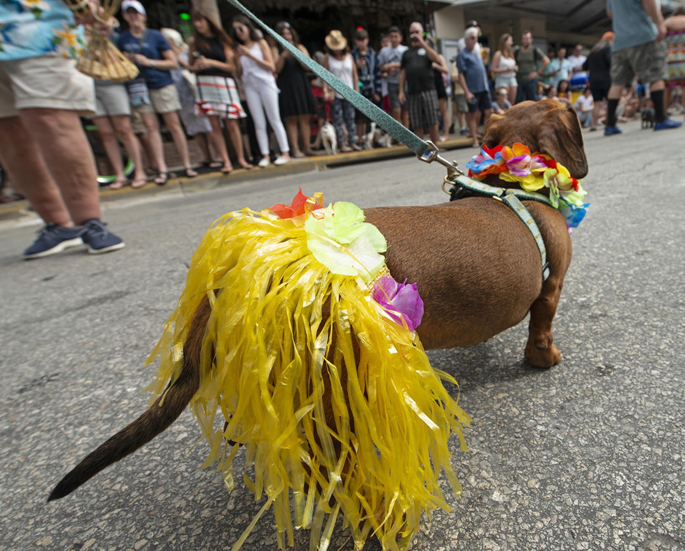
1. Give the 3D distance separating the dog harness located at (508, 200) and the leash clip located at (440, 159). A rough figure will do.
10 cm
2. Where along the depth axis is the leash clip, counting from the camera? A rough figure will do.
67 cm
3. How wide is the brown dog located at (444, 269), so I know how far to open the claw? A rough figure will do.
21 cm
4. between the dog harness and the brown dog located at (444, 269) which is further from camera
The dog harness
